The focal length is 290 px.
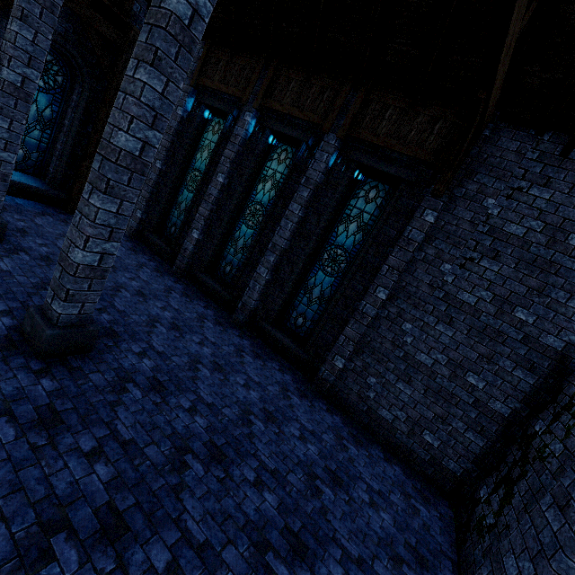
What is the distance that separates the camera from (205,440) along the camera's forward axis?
425 centimetres

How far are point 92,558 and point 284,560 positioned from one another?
1986mm

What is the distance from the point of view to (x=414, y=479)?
5.93m

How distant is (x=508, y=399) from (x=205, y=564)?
18.8 ft

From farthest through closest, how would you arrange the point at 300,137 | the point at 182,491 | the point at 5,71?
the point at 300,137, the point at 5,71, the point at 182,491

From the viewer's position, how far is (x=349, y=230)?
7531 millimetres

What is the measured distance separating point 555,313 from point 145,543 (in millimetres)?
7035

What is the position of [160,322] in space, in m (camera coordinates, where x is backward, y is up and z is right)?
(-6.55, -0.81, -2.90)

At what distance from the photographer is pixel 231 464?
409 centimetres

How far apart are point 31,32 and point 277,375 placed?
8193 mm

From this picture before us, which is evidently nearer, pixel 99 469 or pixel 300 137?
pixel 99 469

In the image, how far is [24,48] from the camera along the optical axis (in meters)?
5.18

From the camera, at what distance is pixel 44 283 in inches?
227

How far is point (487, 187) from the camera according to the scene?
5809 mm

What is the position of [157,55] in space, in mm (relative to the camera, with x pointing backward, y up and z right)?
(-3377, 2728, -1525)

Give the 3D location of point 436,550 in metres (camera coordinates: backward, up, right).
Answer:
(-4.52, -4.13, 2.34)

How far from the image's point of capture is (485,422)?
5.66 m

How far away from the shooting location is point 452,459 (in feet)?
19.3

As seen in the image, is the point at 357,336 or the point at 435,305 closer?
the point at 435,305

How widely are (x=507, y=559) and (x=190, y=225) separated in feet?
33.6

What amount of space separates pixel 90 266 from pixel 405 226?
20.4ft

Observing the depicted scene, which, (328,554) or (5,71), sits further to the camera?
(5,71)

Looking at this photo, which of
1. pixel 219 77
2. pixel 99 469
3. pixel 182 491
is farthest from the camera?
pixel 219 77
